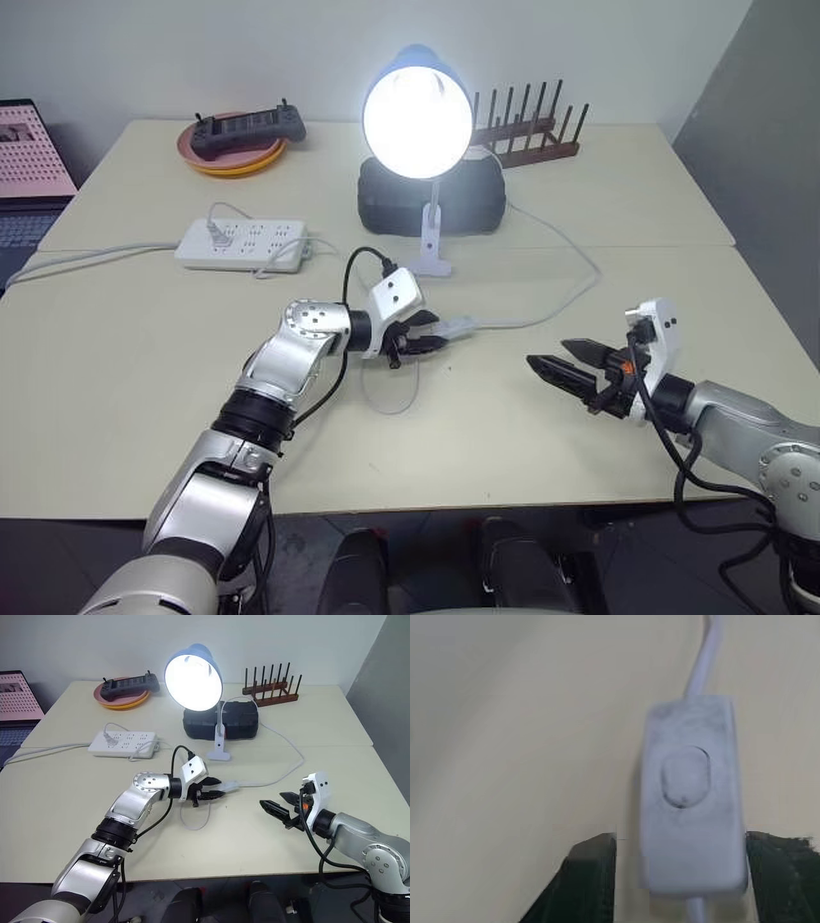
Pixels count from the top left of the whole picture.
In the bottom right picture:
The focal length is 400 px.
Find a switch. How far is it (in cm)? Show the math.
Position in the image: (691, 798)
Edge pixels: (661, 776), (709, 776)
Apparent size = 709 - 661 = 48 px
Physical size ~ 1.2 cm
Distance from the camera = focal length * physical size / apparent size = 400 * 1.2 / 48 = 10.0 cm
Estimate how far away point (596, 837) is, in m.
0.097
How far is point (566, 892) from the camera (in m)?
0.076
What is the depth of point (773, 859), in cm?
8.4
